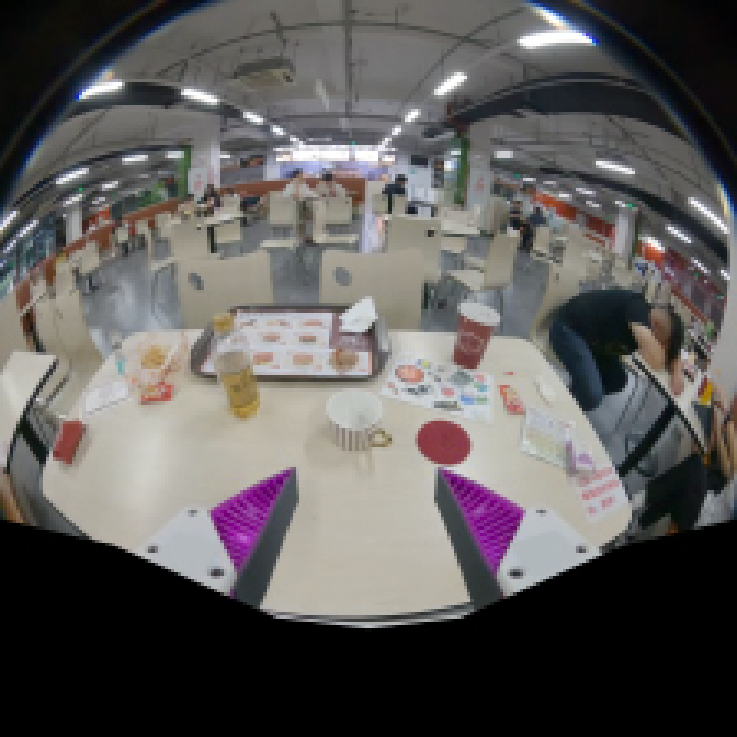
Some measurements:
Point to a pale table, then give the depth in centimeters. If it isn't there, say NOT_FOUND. (x=330, y=528), 31.0cm
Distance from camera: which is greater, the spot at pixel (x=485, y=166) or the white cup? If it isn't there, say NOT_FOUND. the spot at pixel (x=485, y=166)
